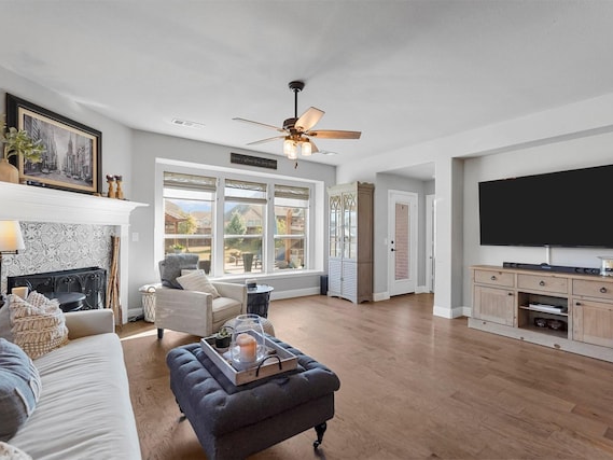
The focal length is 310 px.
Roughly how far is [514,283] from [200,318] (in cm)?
360

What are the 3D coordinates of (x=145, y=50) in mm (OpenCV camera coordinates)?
(-1249, -1402, 2458)

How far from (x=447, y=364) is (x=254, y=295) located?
227 cm

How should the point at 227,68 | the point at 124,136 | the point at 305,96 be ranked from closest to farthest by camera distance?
the point at 227,68, the point at 305,96, the point at 124,136

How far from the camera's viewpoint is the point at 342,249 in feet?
19.3

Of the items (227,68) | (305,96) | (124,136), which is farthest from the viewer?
(124,136)

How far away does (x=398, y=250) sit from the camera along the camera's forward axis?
622 centimetres

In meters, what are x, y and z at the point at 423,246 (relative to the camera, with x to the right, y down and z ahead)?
(2.50, 0.34, 6.66)

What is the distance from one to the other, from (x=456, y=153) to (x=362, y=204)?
5.75ft

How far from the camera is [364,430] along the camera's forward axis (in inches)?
77.8

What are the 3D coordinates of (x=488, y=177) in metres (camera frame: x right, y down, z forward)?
(2.61, -0.76, 4.47)

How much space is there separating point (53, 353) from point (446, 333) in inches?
151

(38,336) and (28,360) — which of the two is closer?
(28,360)

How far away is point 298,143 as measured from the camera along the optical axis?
9.88 feet

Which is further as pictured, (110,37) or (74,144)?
(74,144)

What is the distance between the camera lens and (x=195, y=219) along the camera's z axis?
521 cm

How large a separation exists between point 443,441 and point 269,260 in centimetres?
439

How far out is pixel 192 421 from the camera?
170 centimetres

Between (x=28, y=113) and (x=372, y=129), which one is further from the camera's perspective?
(x=372, y=129)

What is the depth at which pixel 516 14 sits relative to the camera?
2021mm

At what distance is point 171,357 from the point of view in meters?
2.06

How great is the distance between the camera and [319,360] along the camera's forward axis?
3.07 metres

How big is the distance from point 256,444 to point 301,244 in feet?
16.5
